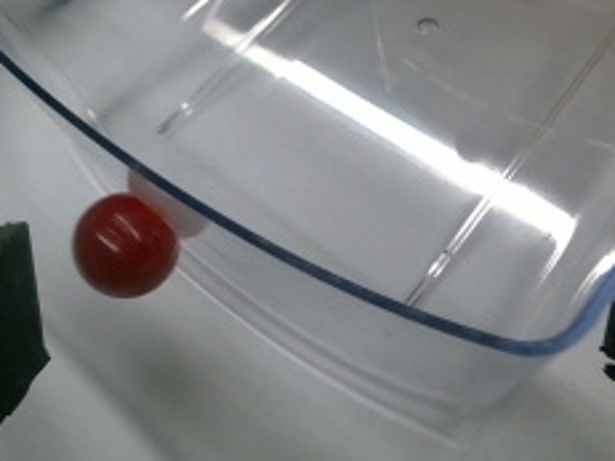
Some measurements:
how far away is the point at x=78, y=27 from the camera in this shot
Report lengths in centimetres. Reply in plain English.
Approximately 17.4 centimetres.
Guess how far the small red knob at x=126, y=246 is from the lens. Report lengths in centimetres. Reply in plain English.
It's roughly 9.6 centimetres from the lens.
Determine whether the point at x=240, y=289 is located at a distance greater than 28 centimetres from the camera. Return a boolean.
False
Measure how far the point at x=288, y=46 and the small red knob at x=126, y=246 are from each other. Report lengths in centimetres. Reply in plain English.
Around 9.3 centimetres, point to point.
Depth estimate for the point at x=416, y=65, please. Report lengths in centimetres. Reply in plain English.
16.0 centimetres, roughly.
